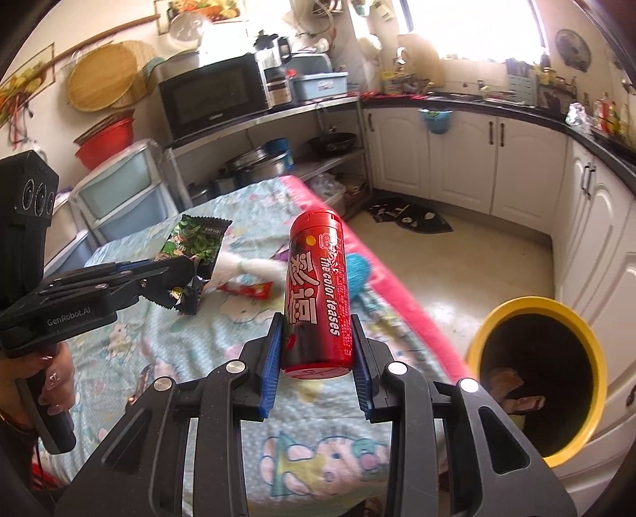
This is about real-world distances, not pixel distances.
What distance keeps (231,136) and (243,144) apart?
89 mm

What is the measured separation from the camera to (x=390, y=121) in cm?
124.6

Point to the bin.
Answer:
(537,378)

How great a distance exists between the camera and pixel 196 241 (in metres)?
0.16

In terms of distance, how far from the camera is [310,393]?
218 mm

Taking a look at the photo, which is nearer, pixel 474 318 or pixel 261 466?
pixel 261 466

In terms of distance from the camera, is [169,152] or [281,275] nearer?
[281,275]

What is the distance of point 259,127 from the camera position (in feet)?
4.22

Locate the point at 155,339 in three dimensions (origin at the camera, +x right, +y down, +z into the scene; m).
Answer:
(-0.248, 0.120, 0.304)

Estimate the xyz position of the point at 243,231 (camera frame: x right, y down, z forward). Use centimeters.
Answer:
(-15.8, -6.5, 51.2)

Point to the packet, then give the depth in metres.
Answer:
(195, 243), 0.160 metres

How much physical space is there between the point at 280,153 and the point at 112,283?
3.665 feet

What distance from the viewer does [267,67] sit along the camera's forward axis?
892 millimetres

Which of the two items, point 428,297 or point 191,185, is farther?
point 191,185

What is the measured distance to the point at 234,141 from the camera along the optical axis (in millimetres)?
1217

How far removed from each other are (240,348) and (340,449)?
0.551 feet

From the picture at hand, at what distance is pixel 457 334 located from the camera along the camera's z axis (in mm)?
782

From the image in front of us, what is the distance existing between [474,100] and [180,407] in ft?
5.22

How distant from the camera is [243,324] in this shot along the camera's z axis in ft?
1.01

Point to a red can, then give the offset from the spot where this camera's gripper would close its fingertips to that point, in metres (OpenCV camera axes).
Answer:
[318,290], offset (0.000, -0.024, -0.024)
